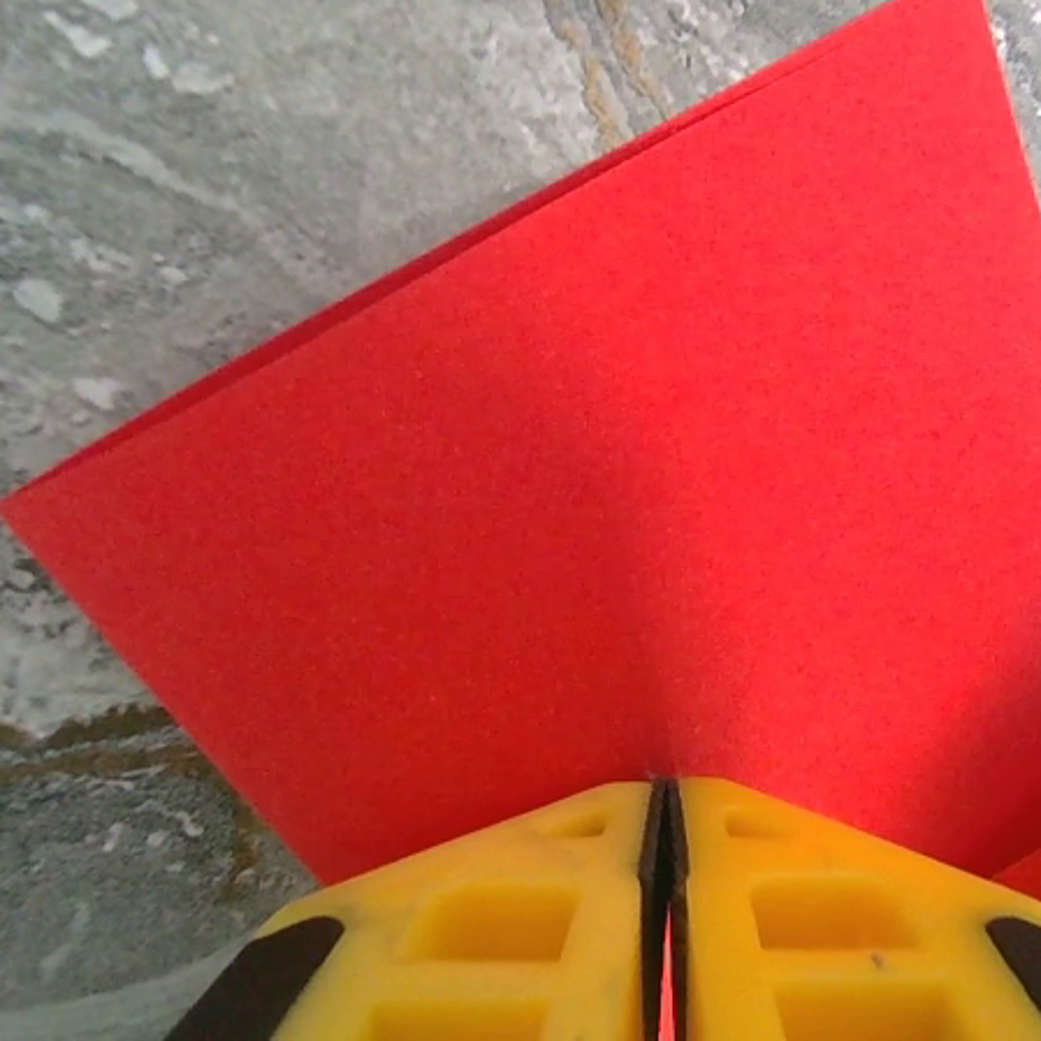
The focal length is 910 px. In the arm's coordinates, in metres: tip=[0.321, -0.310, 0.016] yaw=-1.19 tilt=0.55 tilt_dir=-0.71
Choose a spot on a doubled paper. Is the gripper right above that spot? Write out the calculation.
Doubled paper: pixel (664, 437)
Going straight down, the gripper lands at: (664, 828)
Error right in the picture ~ -0.001 m
Error up in the picture ~ 0.041 m
Picture right, in the arm's axes = (cos(yaw), sin(yaw)) = (cos(-1.19), sin(-1.19)) = (0.372, -0.928)
Picture up, in the arm's axes = (-sin(yaw), cos(yaw)) = (0.928, 0.372)
Move = error right * picture right + error up * picture up = -0.001 * (0.372, -0.928) + 0.041 * (0.928, 0.372) = (0.038, 0.016) m
Target = tip + move = (0.321, -0.310) + (0.038, 0.016) = (0.359, -0.294) m
Length of the move = sqrt(0.038**2 + 0.016**2) = 0.041 m
Lined up (within 0.02 m)? 0.041 >= 0.02, so no
